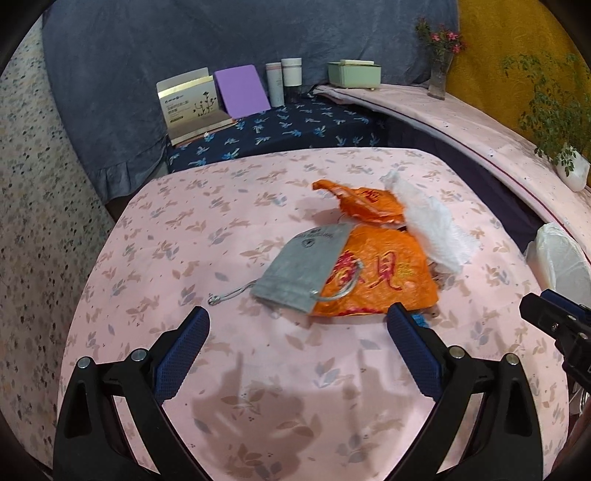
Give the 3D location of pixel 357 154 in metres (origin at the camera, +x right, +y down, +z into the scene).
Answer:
(0.117, -0.165, 0.404)

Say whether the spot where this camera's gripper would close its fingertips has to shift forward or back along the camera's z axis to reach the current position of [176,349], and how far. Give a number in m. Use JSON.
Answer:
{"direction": "back", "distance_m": 0.058}

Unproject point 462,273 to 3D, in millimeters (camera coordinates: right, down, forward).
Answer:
(197, 39, 214)

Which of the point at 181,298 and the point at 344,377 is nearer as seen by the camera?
the point at 344,377

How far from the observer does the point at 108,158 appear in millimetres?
550

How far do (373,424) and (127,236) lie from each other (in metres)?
0.42

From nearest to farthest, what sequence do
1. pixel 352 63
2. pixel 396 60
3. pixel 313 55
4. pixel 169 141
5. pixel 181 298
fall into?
pixel 181 298 < pixel 169 141 < pixel 352 63 < pixel 313 55 < pixel 396 60

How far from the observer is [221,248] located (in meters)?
0.26

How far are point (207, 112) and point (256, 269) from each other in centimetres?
73.6

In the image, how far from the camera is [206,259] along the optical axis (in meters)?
0.25

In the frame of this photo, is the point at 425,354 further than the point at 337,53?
No

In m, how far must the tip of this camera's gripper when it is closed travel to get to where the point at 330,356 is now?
0.09

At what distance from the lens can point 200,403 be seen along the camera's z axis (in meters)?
0.15

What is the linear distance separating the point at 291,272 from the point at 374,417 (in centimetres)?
14.8

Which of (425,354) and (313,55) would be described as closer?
(425,354)

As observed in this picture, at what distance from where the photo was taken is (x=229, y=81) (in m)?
0.68

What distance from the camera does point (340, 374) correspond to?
165mm

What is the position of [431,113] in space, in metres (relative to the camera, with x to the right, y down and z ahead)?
(0.448, -0.419, 0.564)

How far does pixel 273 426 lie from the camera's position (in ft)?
0.44

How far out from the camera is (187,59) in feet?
1.81

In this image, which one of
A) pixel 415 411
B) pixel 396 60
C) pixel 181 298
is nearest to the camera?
pixel 415 411

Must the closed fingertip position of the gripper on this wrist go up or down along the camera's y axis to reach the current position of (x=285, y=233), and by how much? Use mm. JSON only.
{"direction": "up", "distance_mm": 43}

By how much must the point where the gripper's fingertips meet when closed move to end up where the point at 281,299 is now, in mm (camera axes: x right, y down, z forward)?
(-12, 13, 50)

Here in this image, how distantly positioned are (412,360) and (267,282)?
0.15 m

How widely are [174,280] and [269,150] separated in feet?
1.39

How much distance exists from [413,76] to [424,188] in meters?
1.09

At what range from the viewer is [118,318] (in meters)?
0.20
